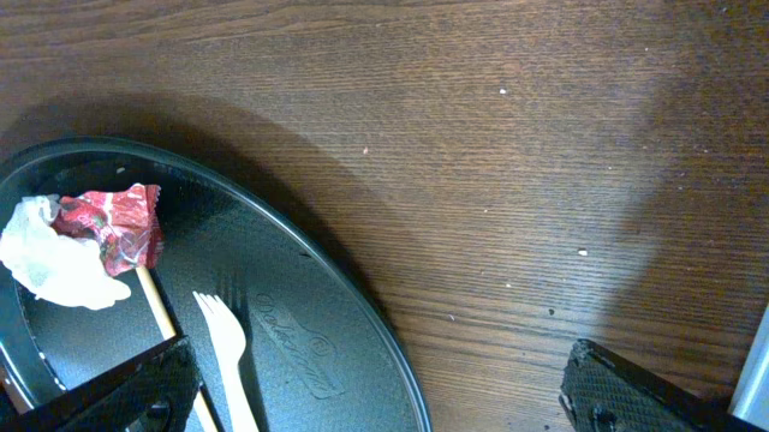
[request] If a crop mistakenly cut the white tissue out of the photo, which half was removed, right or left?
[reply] left
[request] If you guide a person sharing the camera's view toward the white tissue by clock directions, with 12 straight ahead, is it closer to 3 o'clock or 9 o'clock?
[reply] 9 o'clock
